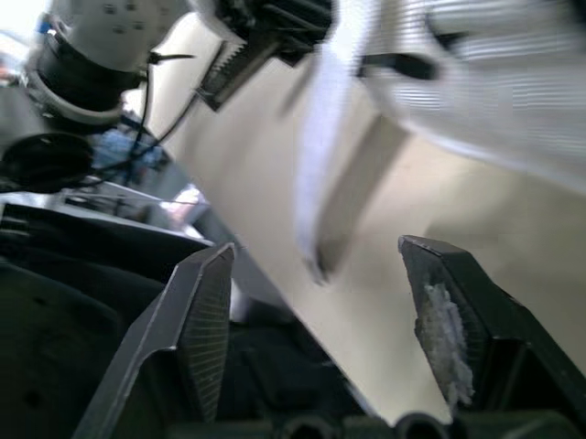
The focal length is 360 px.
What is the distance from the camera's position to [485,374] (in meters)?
0.064

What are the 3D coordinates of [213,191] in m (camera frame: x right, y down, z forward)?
(-0.057, -0.021, 0.251)

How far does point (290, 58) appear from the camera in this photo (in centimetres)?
16.9

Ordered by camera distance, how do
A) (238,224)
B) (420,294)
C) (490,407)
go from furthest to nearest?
(238,224) > (420,294) > (490,407)

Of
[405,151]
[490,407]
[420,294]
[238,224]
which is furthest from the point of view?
[238,224]

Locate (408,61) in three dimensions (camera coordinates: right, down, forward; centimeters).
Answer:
(2.8, -3.9, 8.6)

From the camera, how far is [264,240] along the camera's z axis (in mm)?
194

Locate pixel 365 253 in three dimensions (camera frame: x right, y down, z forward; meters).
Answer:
(0.029, 0.013, 0.143)

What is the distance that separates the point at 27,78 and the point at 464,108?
0.271 meters

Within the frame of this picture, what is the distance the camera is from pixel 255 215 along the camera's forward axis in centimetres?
20.8

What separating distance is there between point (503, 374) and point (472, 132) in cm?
5.3

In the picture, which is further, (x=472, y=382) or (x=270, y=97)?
(x=270, y=97)

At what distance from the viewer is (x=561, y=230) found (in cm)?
9.9

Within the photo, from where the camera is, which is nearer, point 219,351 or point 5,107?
point 219,351

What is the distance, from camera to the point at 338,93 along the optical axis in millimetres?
95

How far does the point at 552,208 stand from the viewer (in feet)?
0.336

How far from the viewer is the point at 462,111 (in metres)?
0.082

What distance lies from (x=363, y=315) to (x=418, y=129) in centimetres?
7.1

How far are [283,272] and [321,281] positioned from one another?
0.026m

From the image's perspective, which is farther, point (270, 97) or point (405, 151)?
point (270, 97)

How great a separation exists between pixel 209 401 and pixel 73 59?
0.228 meters

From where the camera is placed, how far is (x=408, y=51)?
0.085 m

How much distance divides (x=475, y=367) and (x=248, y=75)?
14.5 cm
